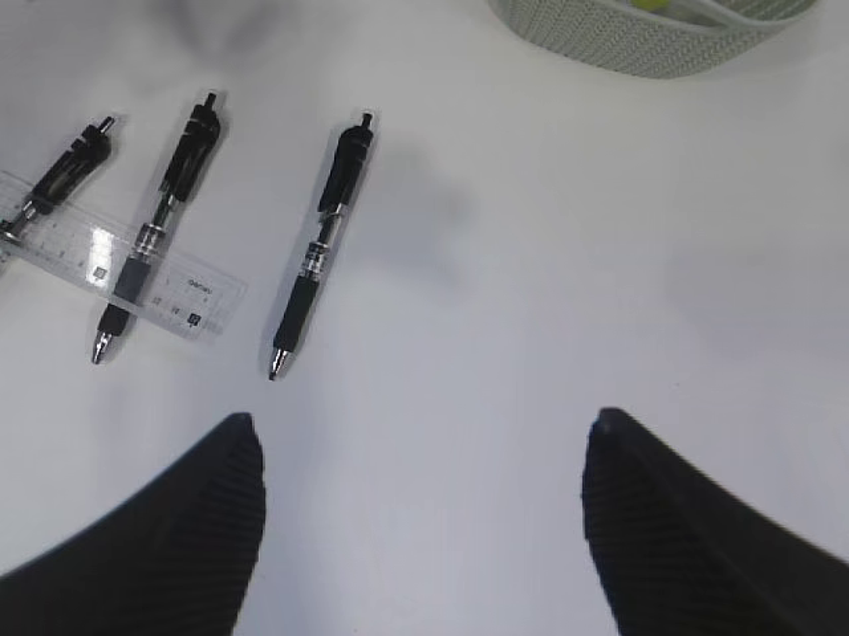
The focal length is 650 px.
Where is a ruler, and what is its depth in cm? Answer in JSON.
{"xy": [190, 298], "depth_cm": 32.5}
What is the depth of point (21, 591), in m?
0.07
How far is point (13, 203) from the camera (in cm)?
32.4
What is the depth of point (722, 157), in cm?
36.9
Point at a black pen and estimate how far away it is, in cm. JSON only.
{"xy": [354, 142], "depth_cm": 33.9}
